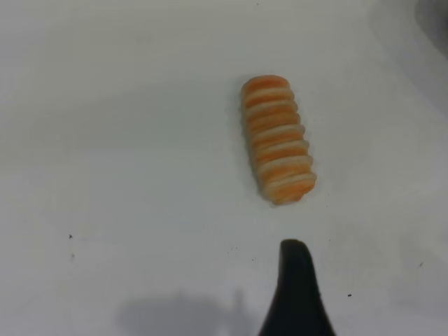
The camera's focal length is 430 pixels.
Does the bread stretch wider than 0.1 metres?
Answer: no
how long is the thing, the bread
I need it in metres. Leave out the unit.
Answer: 0.148
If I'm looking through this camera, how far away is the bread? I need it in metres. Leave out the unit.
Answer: 0.459
